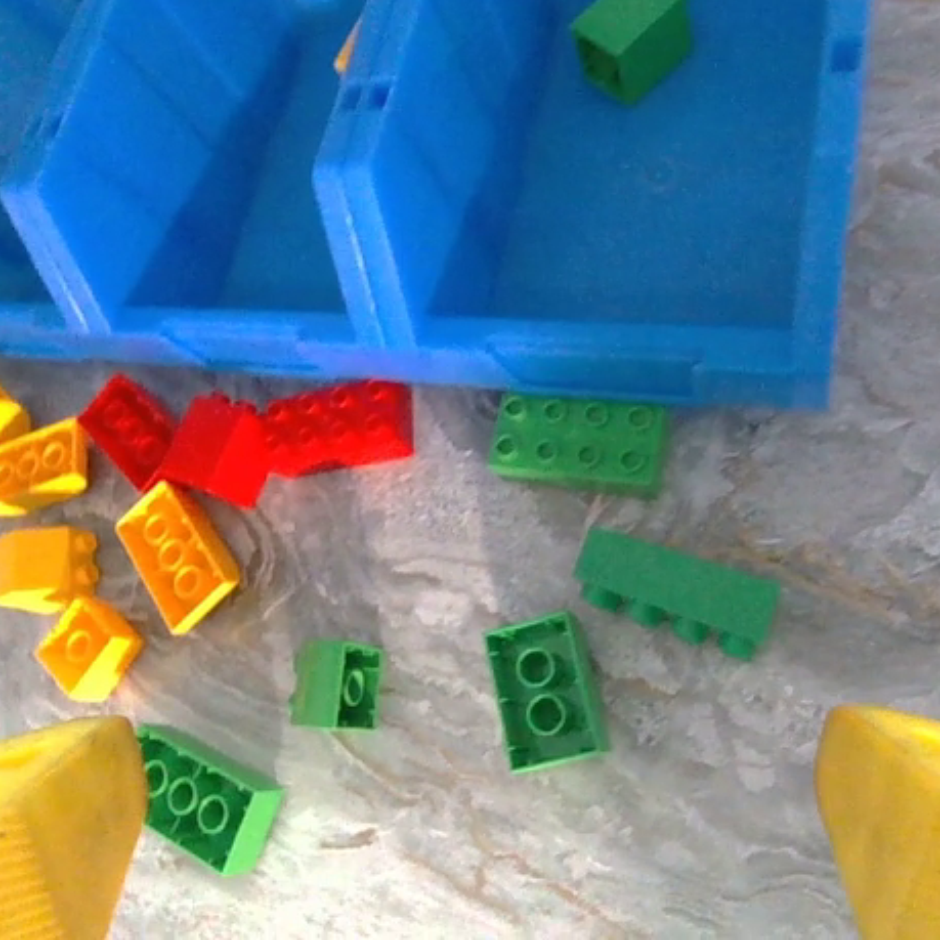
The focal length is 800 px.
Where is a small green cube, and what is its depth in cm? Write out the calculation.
Pixel: (338, 674)
Endpoints: (332, 727), (341, 641)
Size in the image = sqrt((341 - 332)**2 + (727 - 641)**2) = 86 px
Actual size ~ 3.0 cm
Distance from the camera = focal length * actual size / size in the image = 800 * 3.0 / 86 = 27.9 cm
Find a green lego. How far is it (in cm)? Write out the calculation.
Pixel: (539, 662)
Endpoints: (527, 623), (562, 762)
Size in the image = sqrt((562 - 527)**2 + (762 - 623)**2) = 143 px
Actual size ~ 4.8 cm
Distance from the camera = focal length * actual size / size in the image = 800 * 4.8 / 143 = 26.9 cm
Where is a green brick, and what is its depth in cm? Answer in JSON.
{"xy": [211, 805], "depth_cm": 30.1}
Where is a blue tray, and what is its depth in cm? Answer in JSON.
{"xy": [453, 214], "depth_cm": 30.9}
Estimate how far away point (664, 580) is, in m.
0.259
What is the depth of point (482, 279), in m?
0.338
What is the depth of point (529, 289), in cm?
34.7
